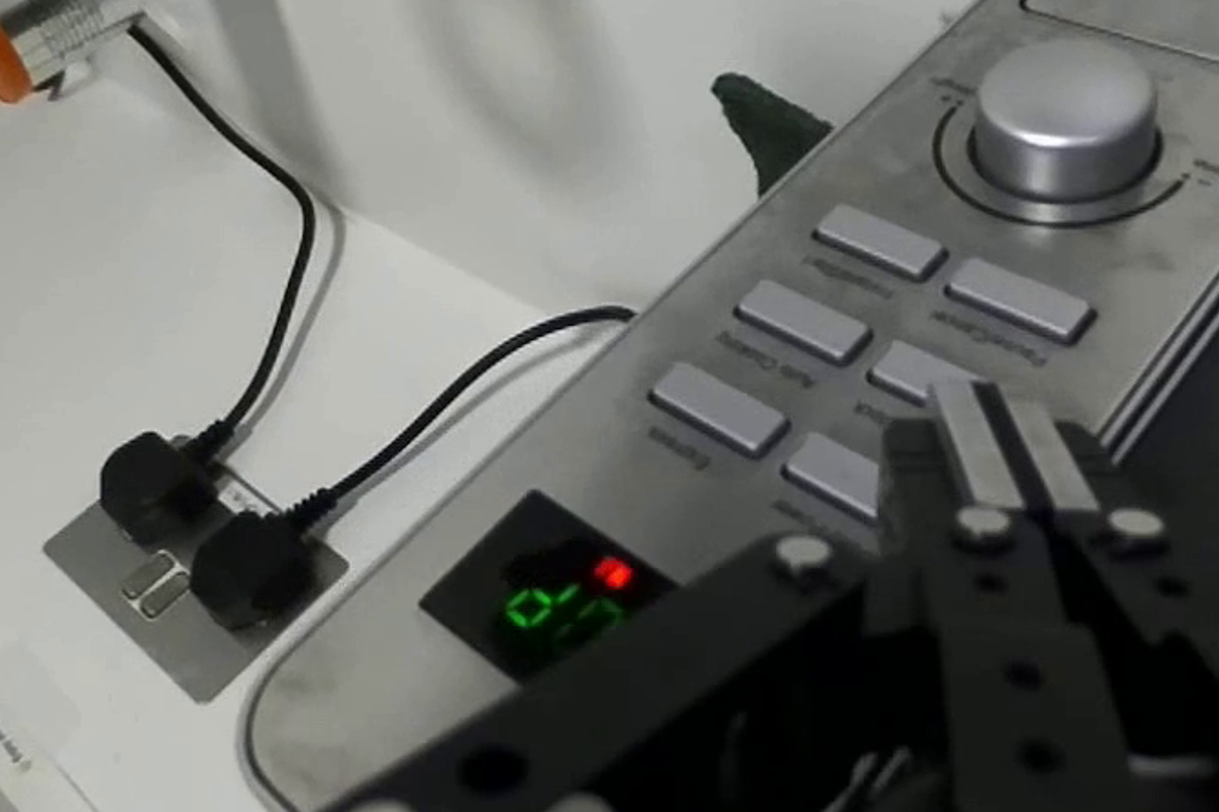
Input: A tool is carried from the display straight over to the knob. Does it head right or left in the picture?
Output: right
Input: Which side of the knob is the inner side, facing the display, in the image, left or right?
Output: left
